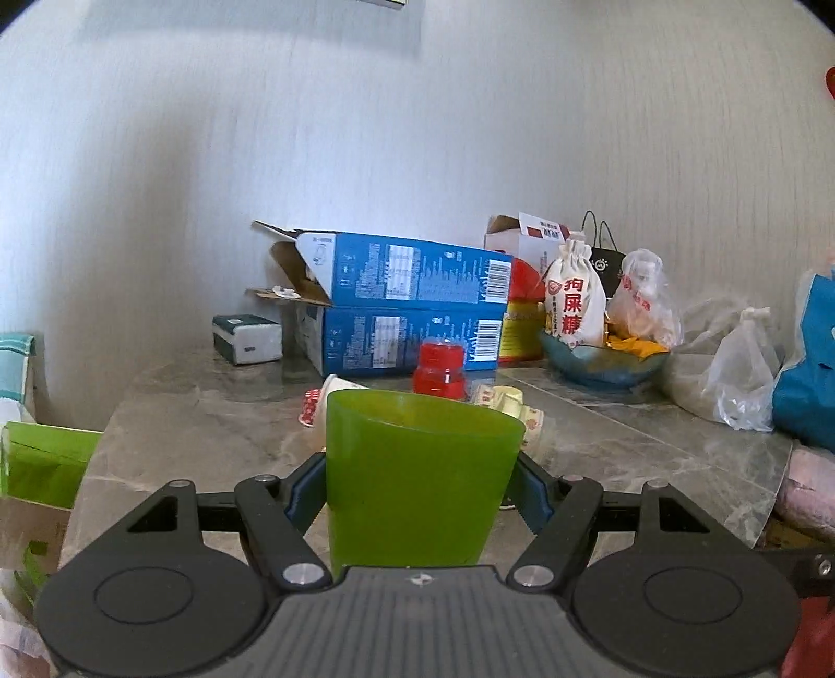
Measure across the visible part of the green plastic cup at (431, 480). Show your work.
True span ~ 5.8 cm
Opposite edges: (325, 482), (509, 480)
Span in the image = sqrt((509 - 325)**2 + (482 - 480)**2) = 184 px
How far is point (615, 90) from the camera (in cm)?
82.4
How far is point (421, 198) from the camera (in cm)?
78.3
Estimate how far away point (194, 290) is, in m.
0.61
